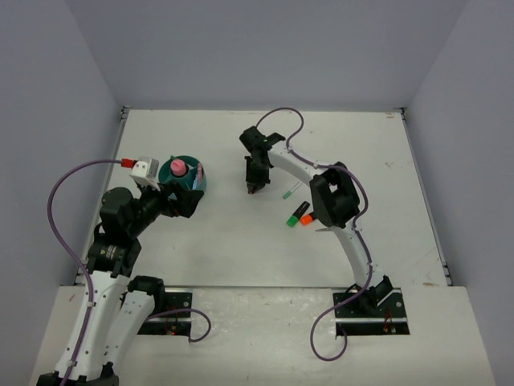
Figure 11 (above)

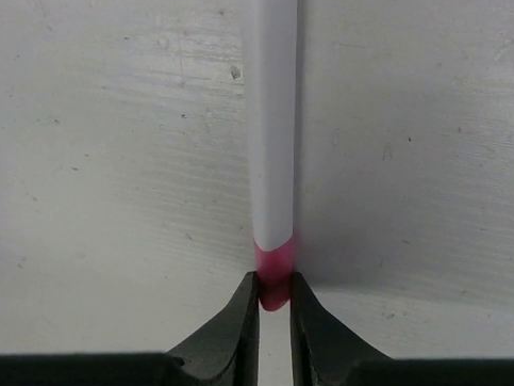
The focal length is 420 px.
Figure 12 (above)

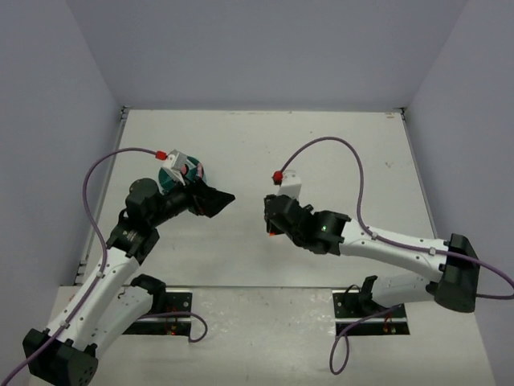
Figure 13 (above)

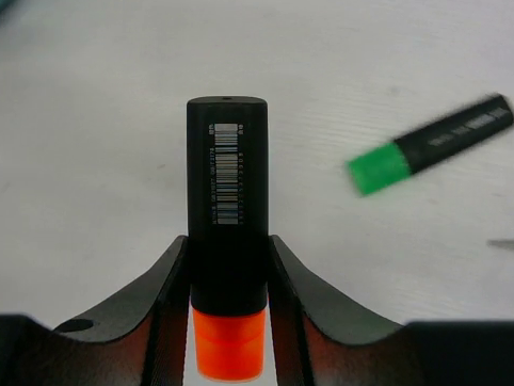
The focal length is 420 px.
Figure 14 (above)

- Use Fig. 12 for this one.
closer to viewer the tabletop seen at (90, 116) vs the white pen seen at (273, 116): The white pen.
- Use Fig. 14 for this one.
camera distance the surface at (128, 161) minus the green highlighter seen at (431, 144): 5 cm.
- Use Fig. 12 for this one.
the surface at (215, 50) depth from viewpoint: 11 cm.
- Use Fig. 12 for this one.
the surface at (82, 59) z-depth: 12 cm.
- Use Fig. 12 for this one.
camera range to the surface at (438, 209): 11 cm.
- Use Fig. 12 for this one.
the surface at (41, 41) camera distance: 12 cm.
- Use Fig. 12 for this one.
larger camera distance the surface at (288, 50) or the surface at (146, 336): The surface at (146, 336).
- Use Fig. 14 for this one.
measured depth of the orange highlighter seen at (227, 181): 13 cm.
